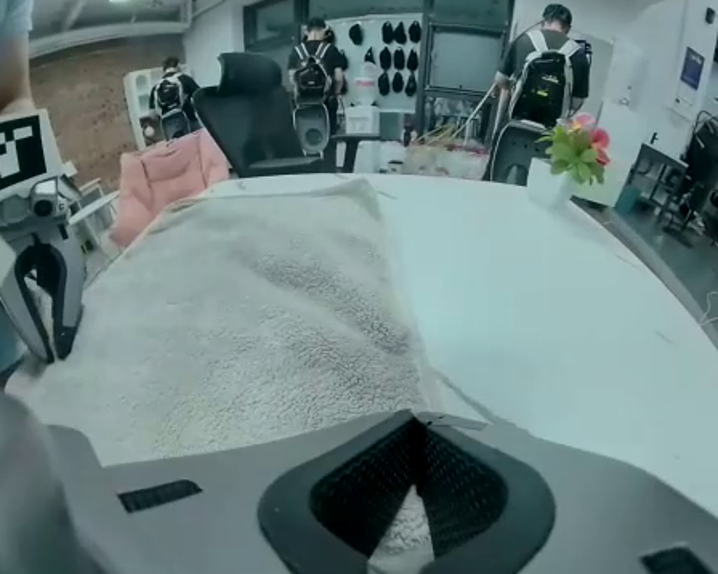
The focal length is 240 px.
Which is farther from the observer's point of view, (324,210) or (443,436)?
(324,210)

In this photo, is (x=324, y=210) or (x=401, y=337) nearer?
(x=401, y=337)

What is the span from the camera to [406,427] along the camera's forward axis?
0.090 metres

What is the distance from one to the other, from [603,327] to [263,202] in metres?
0.385

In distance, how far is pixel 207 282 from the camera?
0.195 meters

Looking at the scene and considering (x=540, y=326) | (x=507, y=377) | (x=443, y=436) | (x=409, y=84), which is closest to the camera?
(x=443, y=436)

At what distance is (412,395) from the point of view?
12.2cm

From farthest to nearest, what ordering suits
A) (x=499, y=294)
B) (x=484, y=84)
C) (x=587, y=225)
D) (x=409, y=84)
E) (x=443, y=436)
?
(x=409, y=84) → (x=484, y=84) → (x=587, y=225) → (x=499, y=294) → (x=443, y=436)

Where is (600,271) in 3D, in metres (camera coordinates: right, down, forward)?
(0.258, -0.020, 0.182)

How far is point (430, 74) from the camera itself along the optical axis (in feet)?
7.416

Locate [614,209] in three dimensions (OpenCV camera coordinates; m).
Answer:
(2.556, -0.861, 1.571)

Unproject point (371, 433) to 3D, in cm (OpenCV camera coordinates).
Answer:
(0.3, 5.6, 8.4)

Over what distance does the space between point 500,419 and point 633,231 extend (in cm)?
268.6

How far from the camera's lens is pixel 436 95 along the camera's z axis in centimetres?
236.4

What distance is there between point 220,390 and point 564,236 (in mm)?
385

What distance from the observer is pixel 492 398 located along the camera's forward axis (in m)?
0.111

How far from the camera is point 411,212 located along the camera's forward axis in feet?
0.956

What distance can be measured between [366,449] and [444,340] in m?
0.092

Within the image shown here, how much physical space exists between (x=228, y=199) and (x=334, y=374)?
0.332 m

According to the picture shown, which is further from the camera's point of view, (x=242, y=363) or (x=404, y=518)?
(x=242, y=363)

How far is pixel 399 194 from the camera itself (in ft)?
1.113

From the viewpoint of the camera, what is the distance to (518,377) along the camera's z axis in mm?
117

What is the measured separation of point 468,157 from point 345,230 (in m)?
2.553
